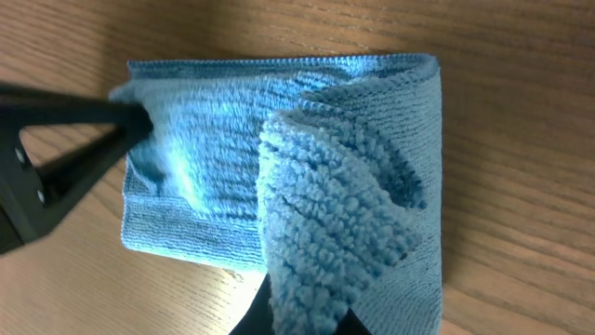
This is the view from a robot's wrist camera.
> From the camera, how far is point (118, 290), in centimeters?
~23 centimeters
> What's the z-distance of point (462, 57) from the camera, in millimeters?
~134 millimeters
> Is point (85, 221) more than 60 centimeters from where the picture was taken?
nope
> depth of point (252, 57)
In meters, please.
~0.17 meters
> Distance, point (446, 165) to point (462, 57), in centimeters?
~5 centimeters
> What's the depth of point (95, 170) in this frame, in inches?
~6 inches
